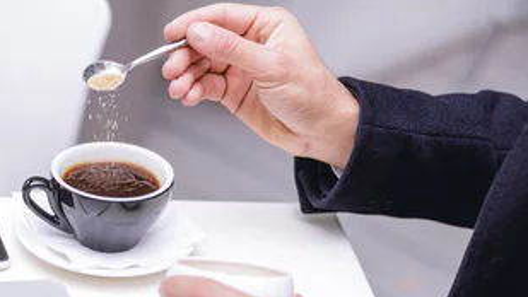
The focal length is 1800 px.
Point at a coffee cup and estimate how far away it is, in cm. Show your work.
Pixel: (105, 200)
Opposite edges: (24, 200), (173, 186)
Span in pixels = √((173 - 24)² + (200 - 186)²) = 150 px
Physical span ≈ 11.4 cm
Depth = focal length × physical span / span in pixels = 1800 × 11.4 / 150 = 136.8 cm
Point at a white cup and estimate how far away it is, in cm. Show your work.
Pixel: (241, 279)
Opposite edges: (175, 263), (293, 291)
Span in pixels = √((293 - 175)² + (291 - 263)²) = 121 px
Physical span ≈ 8.5 cm
Depth = focal length × physical span / span in pixels = 1800 × 8.5 / 121 = 126.4 cm
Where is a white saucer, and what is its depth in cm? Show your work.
Pixel: (101, 272)
Opposite edges: (17, 239), (190, 253)
Span in pixels = √((190 - 17)² + (253 - 239)²) = 174 px
Physical span ≈ 13.3 cm
Depth = focal length × physical span / span in pixels = 1800 × 13.3 / 174 = 137.6 cm
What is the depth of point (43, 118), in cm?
169.7
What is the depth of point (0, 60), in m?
1.695
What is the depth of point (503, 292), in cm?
133.4
